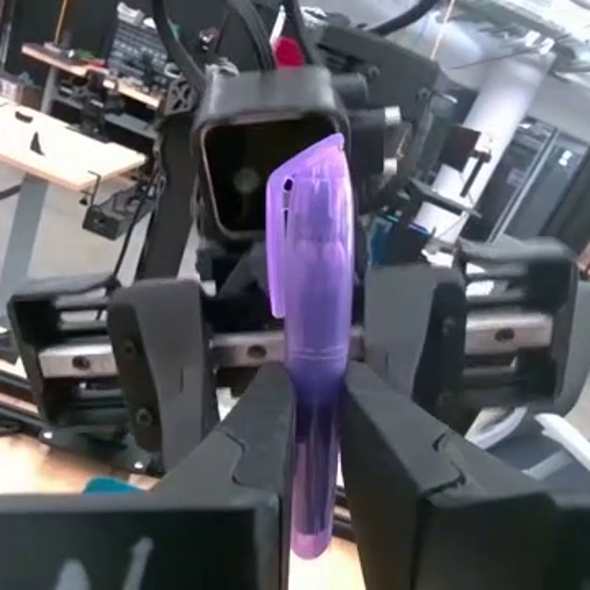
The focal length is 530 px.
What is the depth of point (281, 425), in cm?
7.7
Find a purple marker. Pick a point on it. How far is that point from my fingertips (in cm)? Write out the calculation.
Where the fingertips would meet: pixel (319, 392), depth ≈ 11.0 cm
Purple marker: pixel (307, 189), depth ≈ 9.0 cm
Ahead = object depth − fingertip depth = 9.0 − 11.0 = -2.0 cm
Right of the fingertips ≈ -0.4 cm
Down from the fingertips ≈ -3.8 cm
Total distance = √(ahead² + right² + down²) = √((-2.0)² + (-0.4)² + (-3.8)²) = 4.3 cm
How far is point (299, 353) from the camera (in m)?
0.10
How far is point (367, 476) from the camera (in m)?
0.08
